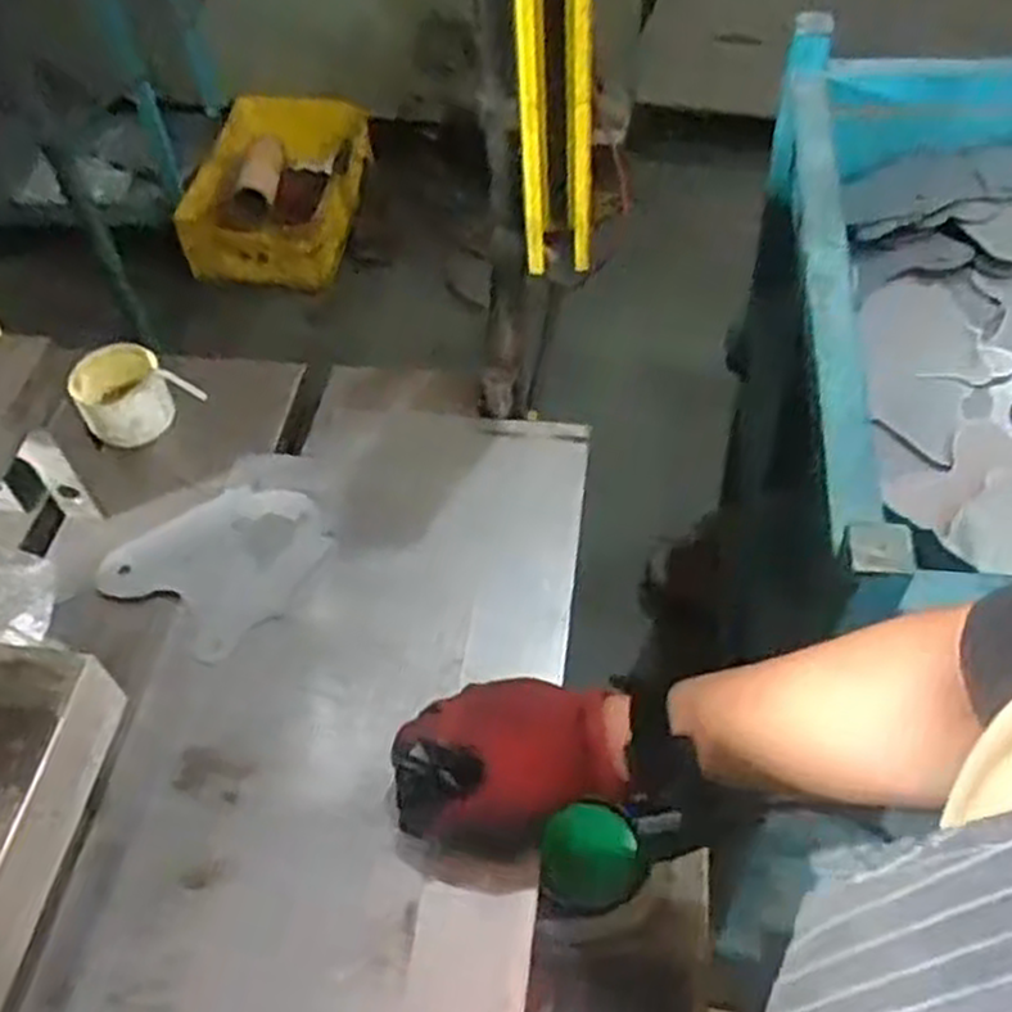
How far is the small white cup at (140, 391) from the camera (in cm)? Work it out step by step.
Edges: (94, 437), (175, 373)
Real size: about 8.0 cm
Size in the image = sqrt((175 - 94)^2 + (437 - 373)^2) = 103 px
Focal length: about 1000 px
Depth = focal length * real size / size in the image = 1000 * 8.0 / 103 = 77.7 cm
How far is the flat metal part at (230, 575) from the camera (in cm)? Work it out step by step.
Edges: (111, 598), (306, 494)
Real size: about 15.5 cm
Size in the image = sqrt((306 - 111)^2 + (598 - 494)^2) = 221 px
Depth = focal length * real size / size in the image = 1000 * 15.5 / 221 = 70.1 cm
